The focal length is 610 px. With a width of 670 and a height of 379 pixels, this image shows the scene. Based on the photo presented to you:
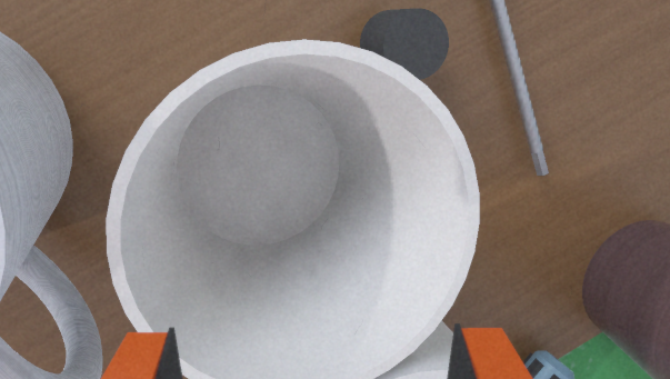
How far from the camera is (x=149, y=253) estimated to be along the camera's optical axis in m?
0.157

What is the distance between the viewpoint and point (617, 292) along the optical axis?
24.4cm

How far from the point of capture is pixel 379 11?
214 millimetres

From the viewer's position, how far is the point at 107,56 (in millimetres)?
194

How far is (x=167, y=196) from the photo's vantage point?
18.7 cm

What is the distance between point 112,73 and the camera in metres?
0.196

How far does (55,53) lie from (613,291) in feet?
0.726

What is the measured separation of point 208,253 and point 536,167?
0.420ft

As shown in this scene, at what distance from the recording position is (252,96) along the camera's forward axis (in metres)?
0.206

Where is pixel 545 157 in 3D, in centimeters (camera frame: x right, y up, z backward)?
(8.2, 1.3, -24.6)

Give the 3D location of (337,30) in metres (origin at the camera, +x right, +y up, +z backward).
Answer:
(0.001, 0.054, -0.212)

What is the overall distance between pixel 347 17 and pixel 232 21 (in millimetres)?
39

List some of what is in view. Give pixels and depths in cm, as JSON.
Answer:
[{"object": "cap", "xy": [408, 39], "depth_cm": 19.3}, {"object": "cup", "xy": [293, 220], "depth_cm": 22.1}]

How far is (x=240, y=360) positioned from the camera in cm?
15.9
